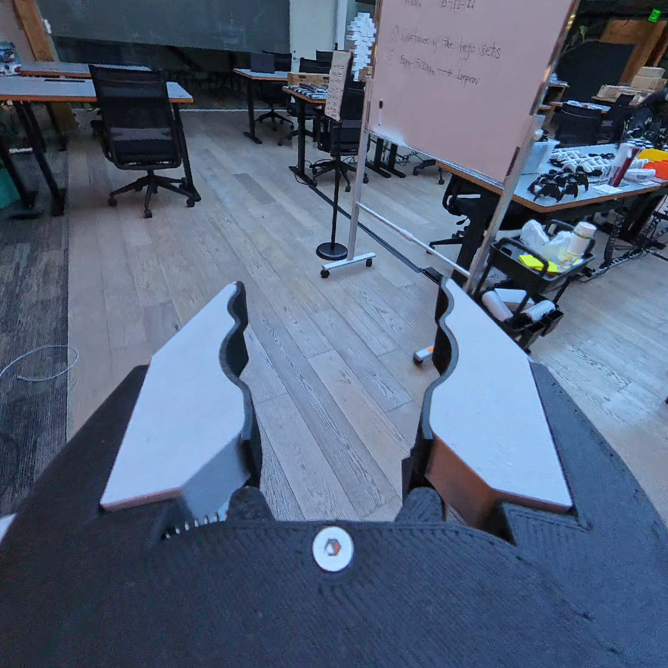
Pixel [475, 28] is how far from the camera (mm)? 1137 mm
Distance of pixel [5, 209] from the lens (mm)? 2643 mm
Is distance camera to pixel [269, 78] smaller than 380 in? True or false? true
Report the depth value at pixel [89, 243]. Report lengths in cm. 237.1 cm
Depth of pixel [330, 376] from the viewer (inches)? 65.3 in
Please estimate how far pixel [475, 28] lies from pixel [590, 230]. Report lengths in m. 0.855 m
